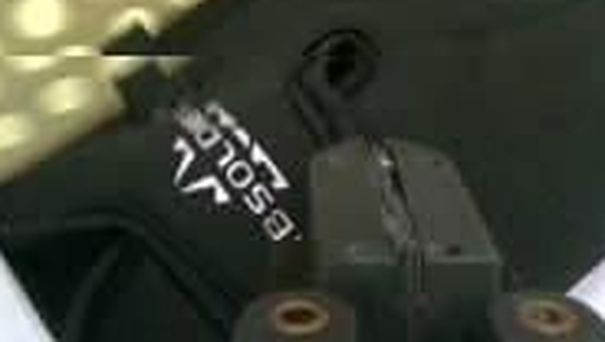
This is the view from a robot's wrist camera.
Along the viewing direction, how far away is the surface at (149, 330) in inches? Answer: approximately 4.8 inches
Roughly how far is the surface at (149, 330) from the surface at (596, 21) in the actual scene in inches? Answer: approximately 4.6 inches
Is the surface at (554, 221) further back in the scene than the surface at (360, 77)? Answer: no
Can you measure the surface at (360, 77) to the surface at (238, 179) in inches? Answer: approximately 1.5 inches
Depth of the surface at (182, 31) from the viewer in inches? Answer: approximately 6.2 inches
